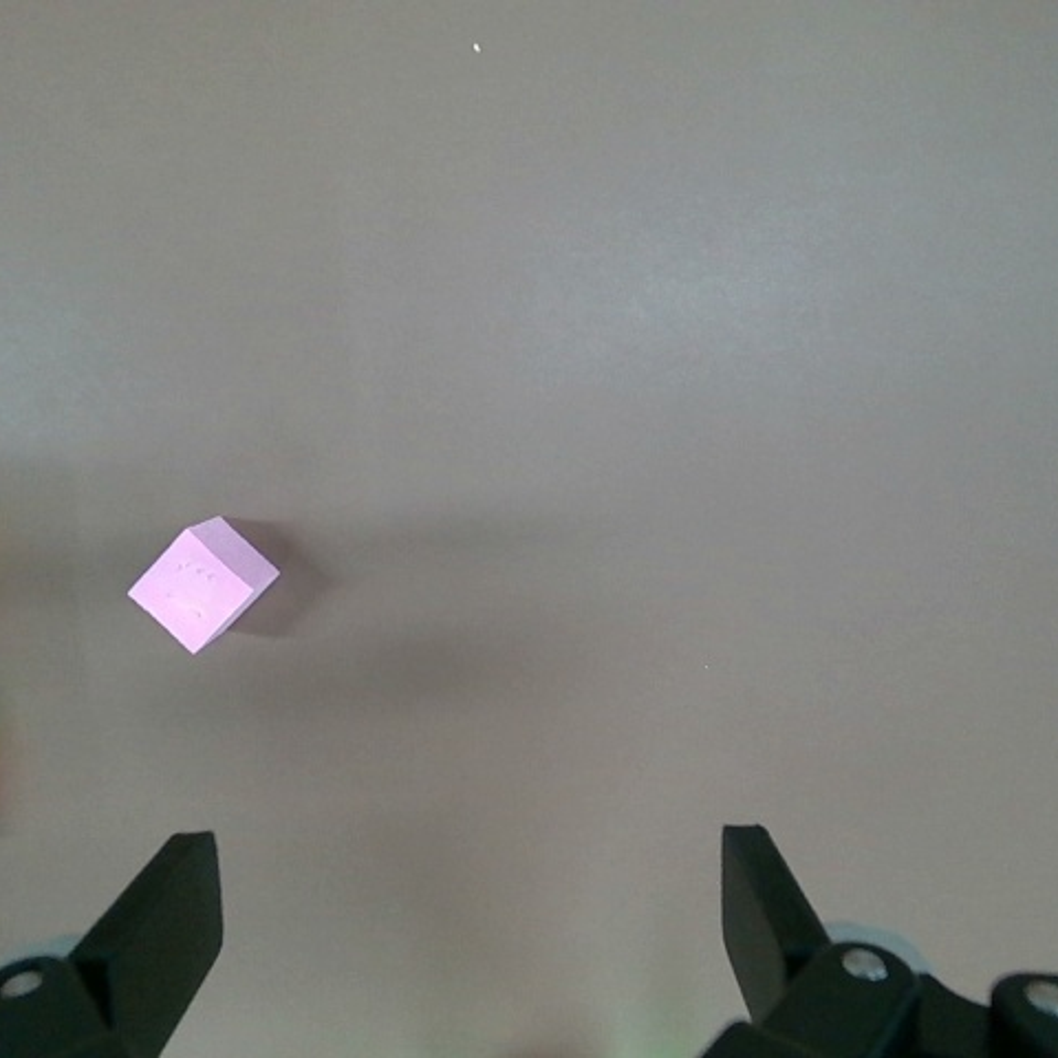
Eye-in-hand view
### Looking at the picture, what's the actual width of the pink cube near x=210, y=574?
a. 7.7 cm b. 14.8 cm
a. 7.7 cm

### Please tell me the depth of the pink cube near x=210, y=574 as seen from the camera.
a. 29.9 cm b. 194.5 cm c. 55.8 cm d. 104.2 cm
c. 55.8 cm

